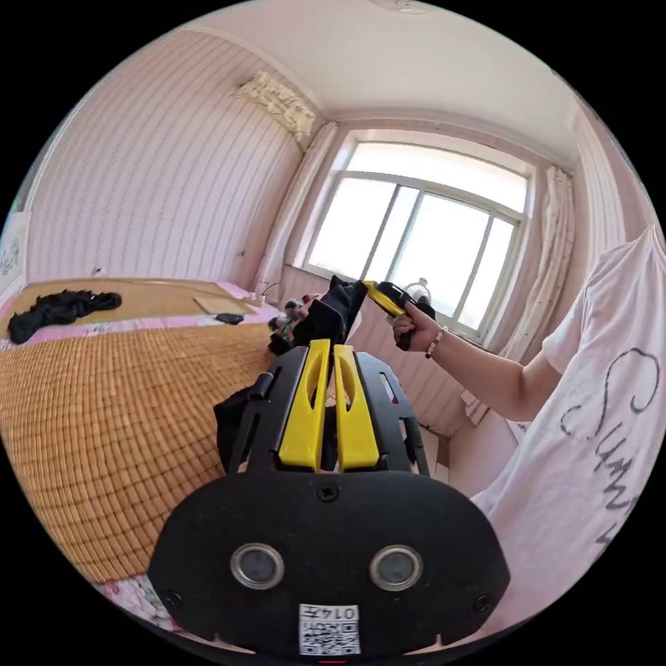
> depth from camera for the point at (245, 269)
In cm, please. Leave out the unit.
232.4
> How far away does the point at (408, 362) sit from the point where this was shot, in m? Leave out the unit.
1.926
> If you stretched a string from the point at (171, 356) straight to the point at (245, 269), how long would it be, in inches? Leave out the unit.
78.2
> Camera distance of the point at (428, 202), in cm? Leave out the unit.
176.6
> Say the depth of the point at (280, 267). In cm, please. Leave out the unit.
241.9
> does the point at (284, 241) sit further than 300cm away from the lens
no
